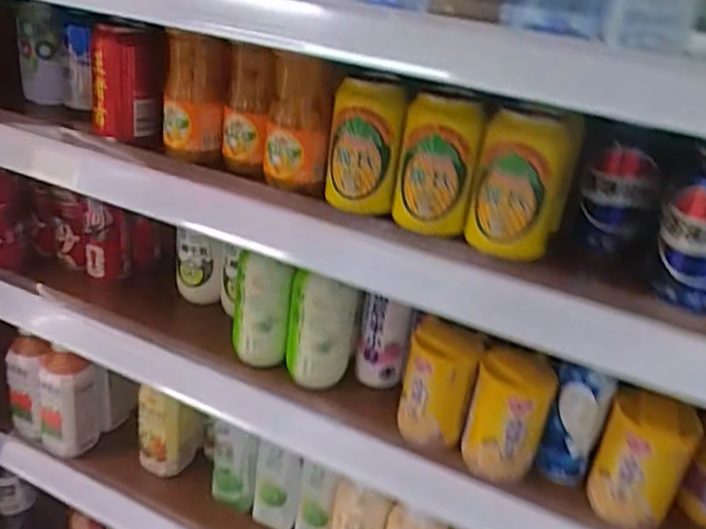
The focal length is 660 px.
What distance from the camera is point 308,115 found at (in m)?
0.540

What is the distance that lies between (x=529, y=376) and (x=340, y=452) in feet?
0.625

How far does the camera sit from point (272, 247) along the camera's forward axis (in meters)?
0.554

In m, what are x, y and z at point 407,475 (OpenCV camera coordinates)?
(0.048, 0.186, 0.580)

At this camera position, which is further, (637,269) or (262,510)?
(262,510)

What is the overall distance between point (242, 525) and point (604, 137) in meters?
0.623

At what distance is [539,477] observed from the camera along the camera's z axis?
0.595 metres

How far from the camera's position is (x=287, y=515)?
79.0cm

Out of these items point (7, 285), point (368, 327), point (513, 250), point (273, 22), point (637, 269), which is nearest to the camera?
point (273, 22)

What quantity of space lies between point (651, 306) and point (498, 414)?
15.3 centimetres

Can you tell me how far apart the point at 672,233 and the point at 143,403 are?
2.087 ft

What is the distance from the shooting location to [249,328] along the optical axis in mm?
668

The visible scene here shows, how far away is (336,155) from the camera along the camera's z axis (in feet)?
1.769

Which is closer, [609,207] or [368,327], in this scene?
[609,207]

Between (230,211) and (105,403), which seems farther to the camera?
(105,403)

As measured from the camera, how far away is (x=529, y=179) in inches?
18.66

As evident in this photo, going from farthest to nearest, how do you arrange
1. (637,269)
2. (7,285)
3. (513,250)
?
(7,285)
(637,269)
(513,250)

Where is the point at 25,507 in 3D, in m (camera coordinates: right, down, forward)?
(-0.500, 0.372, 1.005)

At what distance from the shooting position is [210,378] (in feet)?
2.228

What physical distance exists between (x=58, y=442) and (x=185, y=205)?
47.3 cm

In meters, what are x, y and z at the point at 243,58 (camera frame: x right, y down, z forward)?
(-0.092, -0.172, 0.546)

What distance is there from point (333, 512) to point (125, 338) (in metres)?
0.293

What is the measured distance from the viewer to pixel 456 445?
1.969 feet
